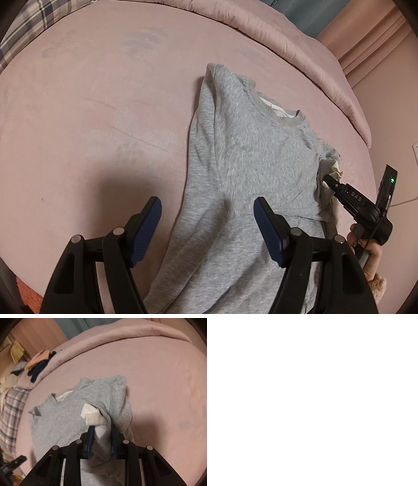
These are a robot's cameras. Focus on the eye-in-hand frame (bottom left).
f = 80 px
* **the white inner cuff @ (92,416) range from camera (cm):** 11.0
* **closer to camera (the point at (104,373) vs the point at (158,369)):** point at (158,369)
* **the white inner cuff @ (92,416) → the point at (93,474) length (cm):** 10.7
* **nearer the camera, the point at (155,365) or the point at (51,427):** point at (155,365)
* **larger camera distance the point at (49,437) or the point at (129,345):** point at (129,345)
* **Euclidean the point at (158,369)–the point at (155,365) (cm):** 2.1
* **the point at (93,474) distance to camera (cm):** 10.3
